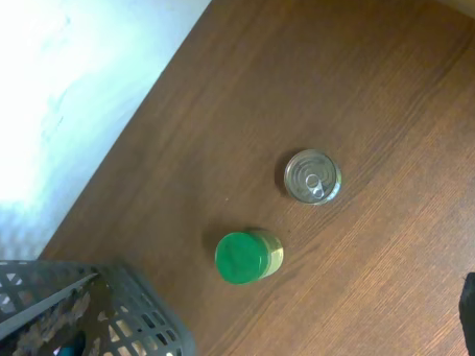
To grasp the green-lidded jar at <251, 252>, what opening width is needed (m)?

The physical width of the green-lidded jar at <251, 252> comes out to 0.063 meters.

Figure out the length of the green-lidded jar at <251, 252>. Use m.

The overall length of the green-lidded jar at <251, 252> works out to 0.093 meters.

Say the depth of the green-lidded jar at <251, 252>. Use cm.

Seen from the camera, the green-lidded jar at <251, 252> lies at a depth of 42.2 centimeters.

